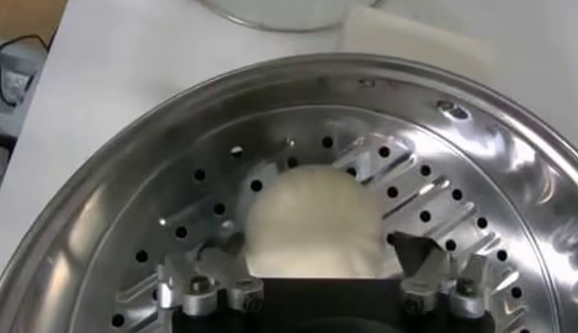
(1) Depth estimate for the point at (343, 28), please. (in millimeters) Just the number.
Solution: 403
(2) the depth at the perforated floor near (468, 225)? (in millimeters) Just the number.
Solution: 244
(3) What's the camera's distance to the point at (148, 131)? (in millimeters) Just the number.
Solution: 178
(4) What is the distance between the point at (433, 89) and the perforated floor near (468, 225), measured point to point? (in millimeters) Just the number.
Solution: 94
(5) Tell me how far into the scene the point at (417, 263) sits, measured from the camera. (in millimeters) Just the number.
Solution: 187
